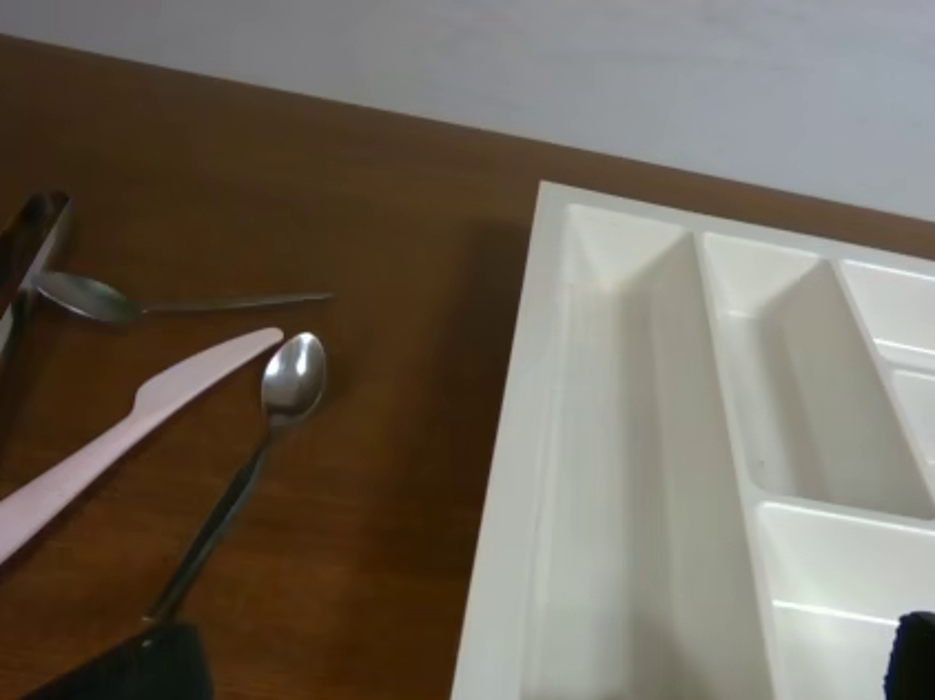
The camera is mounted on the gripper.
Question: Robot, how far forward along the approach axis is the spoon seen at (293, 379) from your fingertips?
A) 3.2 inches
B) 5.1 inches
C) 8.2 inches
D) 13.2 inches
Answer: C

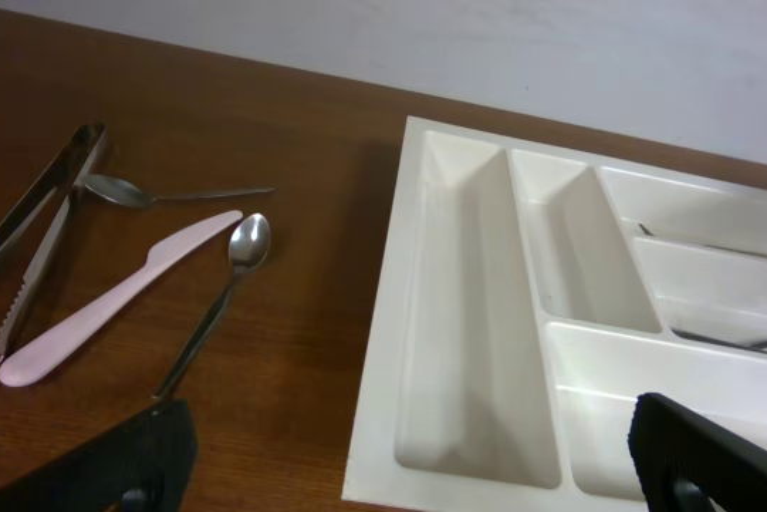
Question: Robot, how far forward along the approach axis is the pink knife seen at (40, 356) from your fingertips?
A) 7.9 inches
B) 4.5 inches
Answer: B

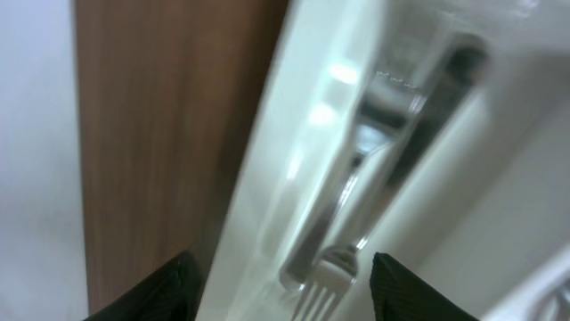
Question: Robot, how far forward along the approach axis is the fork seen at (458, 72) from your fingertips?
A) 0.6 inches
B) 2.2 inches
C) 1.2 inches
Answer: B

